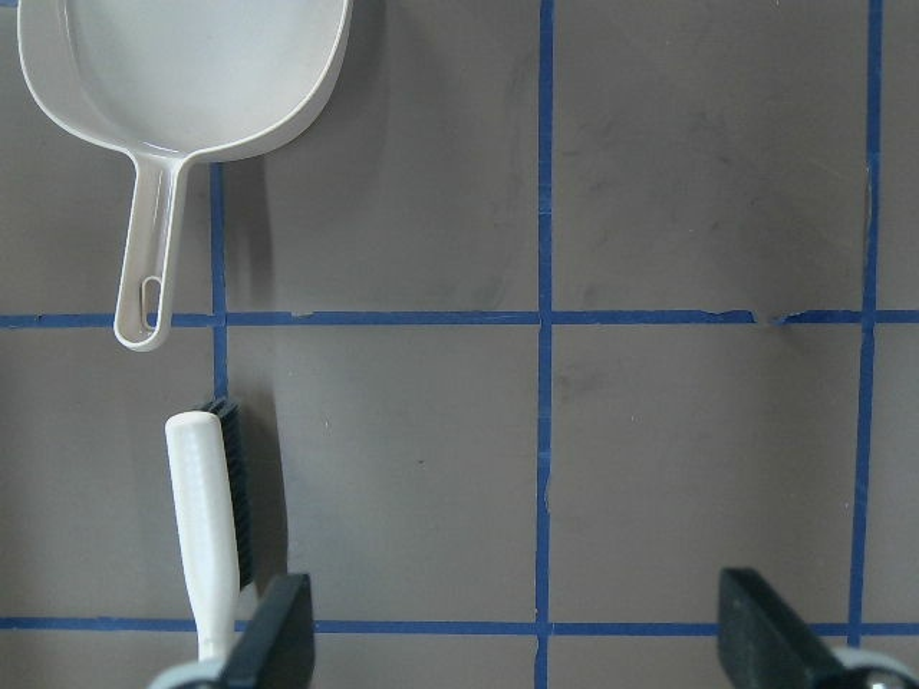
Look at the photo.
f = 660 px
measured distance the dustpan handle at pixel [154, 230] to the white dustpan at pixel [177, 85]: 0.13 metres.
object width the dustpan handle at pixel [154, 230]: 0.03 metres.
